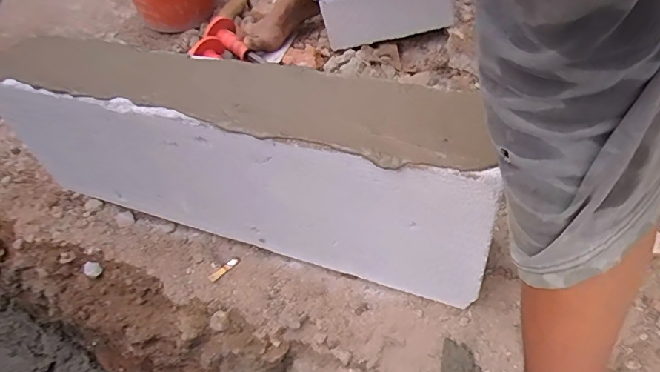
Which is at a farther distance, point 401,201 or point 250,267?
point 250,267

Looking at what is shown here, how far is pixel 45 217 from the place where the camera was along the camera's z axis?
1.987ft

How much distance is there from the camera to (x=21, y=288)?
1.956ft

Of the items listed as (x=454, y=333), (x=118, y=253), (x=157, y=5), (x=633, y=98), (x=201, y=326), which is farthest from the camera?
(x=157, y=5)

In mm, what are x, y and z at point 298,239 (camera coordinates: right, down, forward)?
(-35, 59, 493)

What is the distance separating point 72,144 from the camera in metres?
0.522

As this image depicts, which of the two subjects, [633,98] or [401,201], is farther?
[401,201]

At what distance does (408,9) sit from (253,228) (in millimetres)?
471

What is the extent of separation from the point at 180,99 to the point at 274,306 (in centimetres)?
24.6

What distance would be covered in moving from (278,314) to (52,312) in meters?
0.312

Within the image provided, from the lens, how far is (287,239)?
1.649 ft

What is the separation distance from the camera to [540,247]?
277mm

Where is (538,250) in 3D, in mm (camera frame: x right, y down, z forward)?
(128, 40, 278)

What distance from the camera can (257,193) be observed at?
457mm

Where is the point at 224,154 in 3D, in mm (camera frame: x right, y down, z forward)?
(-101, -30, 427)

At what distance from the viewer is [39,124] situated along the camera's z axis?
1.652 feet

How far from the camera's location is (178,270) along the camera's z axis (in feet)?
1.798

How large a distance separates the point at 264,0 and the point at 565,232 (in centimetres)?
89.6

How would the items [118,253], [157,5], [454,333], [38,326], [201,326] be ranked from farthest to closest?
1. [157,5]
2. [38,326]
3. [118,253]
4. [201,326]
5. [454,333]

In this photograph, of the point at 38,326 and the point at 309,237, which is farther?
the point at 38,326

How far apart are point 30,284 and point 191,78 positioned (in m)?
0.383

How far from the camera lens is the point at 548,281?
0.284 m

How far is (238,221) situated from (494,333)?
29.6cm
